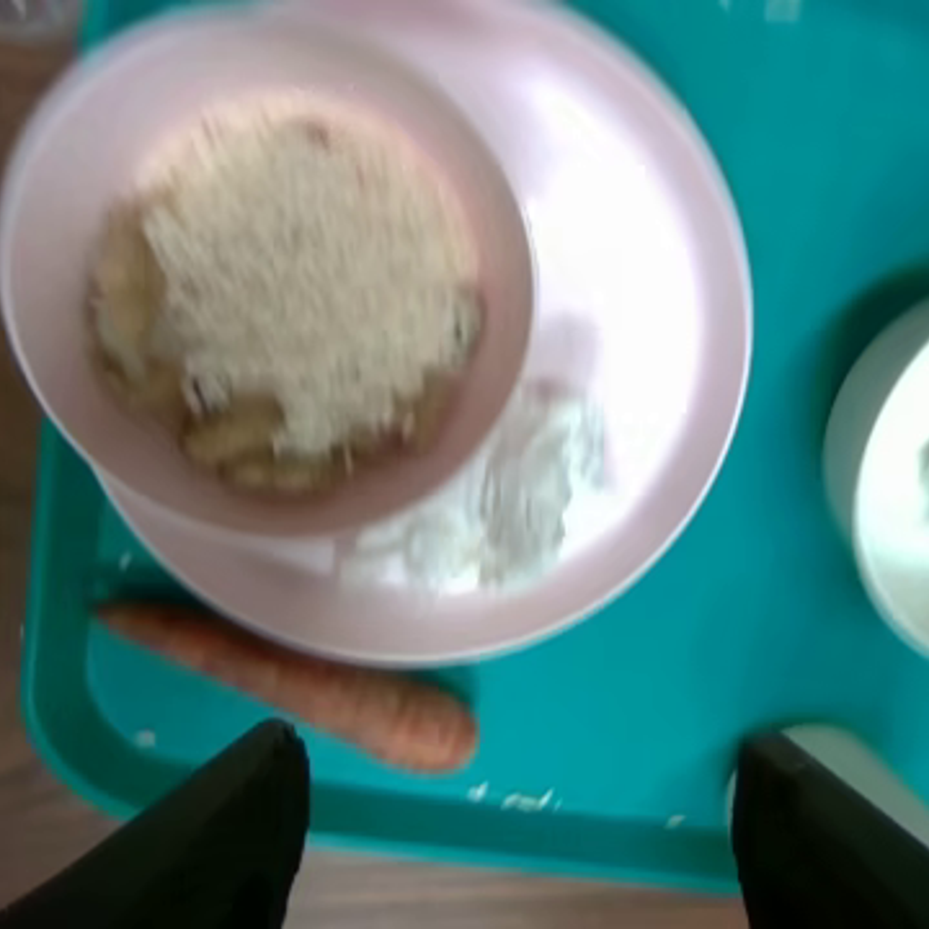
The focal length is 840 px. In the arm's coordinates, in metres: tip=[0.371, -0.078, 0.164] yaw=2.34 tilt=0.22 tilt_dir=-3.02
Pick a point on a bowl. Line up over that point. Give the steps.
Bowl: pixel (215, 55)
Where the gripper would land: (454, 468)
Gap right in the image ≈ -0.052 m
Gap up in the image ≈ 0.095 m
Image right, in the arm's axes = (cos(yaw), sin(yaw)) = (cos(2.34), sin(2.34)) = (-0.696, 0.718)
Image up, in the arm's axes = (-sin(yaw), cos(yaw)) = (-0.718, -0.696)
Move = gap right × image right + gap up × image up = -0.052 × (-0.696, 0.718) + 0.095 × (-0.718, -0.696) = (-0.032, -0.103) m
Goal = tip + move = (0.371, -0.078) + (-0.032, -0.103) = (0.339, -0.181) m
Distance to move = √((-0.032)² + (-0.103)²) = 0.108 m
Lined up to begin with (within 0.02 m)? 0.108 ≥ 0.02, so no
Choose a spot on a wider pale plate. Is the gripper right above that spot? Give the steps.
Wider pale plate: pixel (592, 138)
Where the gripper would land: (454, 468)
Gap right in the image ≈ 0.038 m
Gap up in the image ≈ 0.081 m
Image right, in the arm's axes = (cos(yaw), sin(yaw)) = (cos(2.34), sin(2.34)) = (-0.696, 0.718)
Image up, in the arm's axes = (-sin(yaw), cos(yaw)) = (-0.718, -0.696)
Move = gap right × image right + gap up × image up = 0.038 × (-0.696, 0.718) + 0.081 × (-0.718, -0.696) = (-0.085, -0.029) m
Goal = tip + move = (0.371, -0.078) + (-0.085, -0.029) = (0.286, -0.107) m
Distance to move = √((-0.085)² + (-0.029)²) = 0.090 m
Lined up (within 0.02 m)? 0.090 ≥ 0.02, so no
